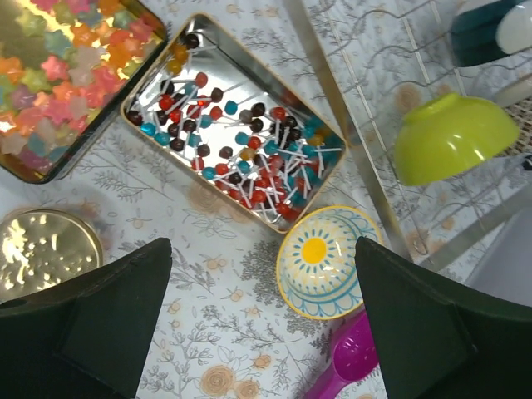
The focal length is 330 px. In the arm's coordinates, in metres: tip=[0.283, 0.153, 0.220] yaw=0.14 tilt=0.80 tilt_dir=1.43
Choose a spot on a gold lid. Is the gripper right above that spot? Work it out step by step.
Gold lid: at (51, 247)
Where the gripper would land: (211, 200)
Gap right in the image ≈ -0.133 m
Gap up in the image ≈ -0.027 m
Image right, in the arm's axes = (cos(yaw), sin(yaw)) = (cos(0.14), sin(0.14)) = (0.990, 0.140)
Image up, in the arm's axes = (-sin(yaw), cos(yaw)) = (-0.140, 0.990)
Move = gap right × image right + gap up × image up = -0.133 × (0.990, 0.140) + (-0.027) × (-0.140, 0.990) = (-0.128, -0.045) m
New position = tip + move = (0.283, 0.153) + (-0.128, -0.045) = (0.155, 0.108) m
Distance to move = √((-0.128)² + (-0.045)²) = 0.136 m
Lined up (within 0.02 m)? 0.136 ≥ 0.02, so no
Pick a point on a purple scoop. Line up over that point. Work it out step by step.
Purple scoop: at (355, 359)
Where the gripper would land: (211, 200)
Gap right in the image ≈ 0.170 m
Gap up in the image ≈ -0.199 m
Image right, in the arm's axes = (cos(yaw), sin(yaw)) = (cos(0.14), sin(0.14)) = (0.990, 0.140)
Image up, in the arm's axes = (-sin(yaw), cos(yaw)) = (-0.140, 0.990)
Move = gap right × image right + gap up × image up = 0.170 × (0.990, 0.140) + (-0.199) × (-0.140, 0.990) = (0.196, -0.173) m
New position = tip + move = (0.283, 0.153) + (0.196, -0.173) = (0.479, -0.020) m
Distance to move = √(0.196² + (-0.173)²) = 0.261 m
Lined up to begin with (within 0.02 m)? 0.261 ≥ 0.02, so no
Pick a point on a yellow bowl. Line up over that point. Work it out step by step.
Yellow bowl: at (455, 132)
Where the gripper would land: (211, 200)
Gap right in the image ≈ 0.192 m
Gap up in the image ≈ 0.066 m
Image right, in the arm's axes = (cos(yaw), sin(yaw)) = (cos(0.14), sin(0.14)) = (0.990, 0.140)
Image up, in the arm's axes = (-sin(yaw), cos(yaw)) = (-0.140, 0.990)
Move = gap right × image right + gap up × image up = 0.192 × (0.990, 0.140) + 0.066 × (-0.140, 0.990) = (0.181, 0.092) m
New position = tip + move = (0.283, 0.153) + (0.181, 0.092) = (0.464, 0.245) m
Distance to move = √(0.181² + 0.092²) = 0.203 m
Lined up to begin with (within 0.02 m)? 0.203 ≥ 0.02, so no
